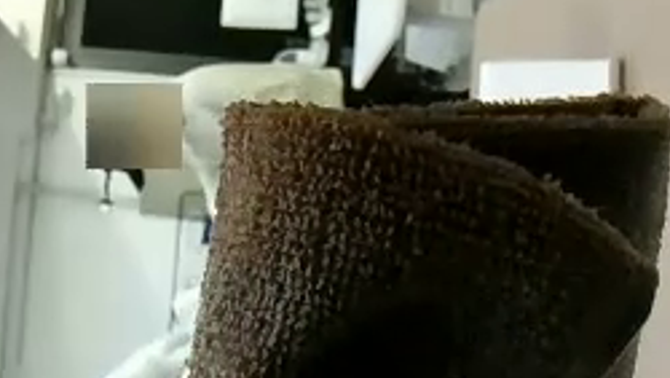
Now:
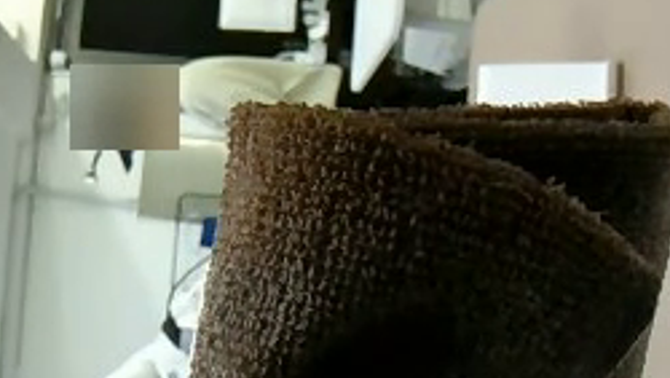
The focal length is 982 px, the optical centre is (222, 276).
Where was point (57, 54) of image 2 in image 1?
[59, 52]
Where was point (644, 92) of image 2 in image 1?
[638, 88]
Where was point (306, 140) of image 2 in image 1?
[302, 139]
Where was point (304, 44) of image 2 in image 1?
[306, 41]
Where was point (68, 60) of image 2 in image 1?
[69, 58]
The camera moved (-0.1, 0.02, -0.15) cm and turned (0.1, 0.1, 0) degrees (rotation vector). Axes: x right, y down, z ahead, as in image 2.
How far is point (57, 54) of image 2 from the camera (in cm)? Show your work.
In image 1: (59, 52)
Lens distortion: small
With the camera's turn undone = (59, 52) rotated by (-0.1, -0.1, 0) degrees = (57, 54)
Shift in x = 57 - 57 = 0 px, too small to triangulate
Depth by eye ≈ 562.6 cm
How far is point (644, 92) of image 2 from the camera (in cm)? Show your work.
In image 1: (638, 88)
Lens distortion: too large to triangulate
Depth by eye ≈ 63.7 cm
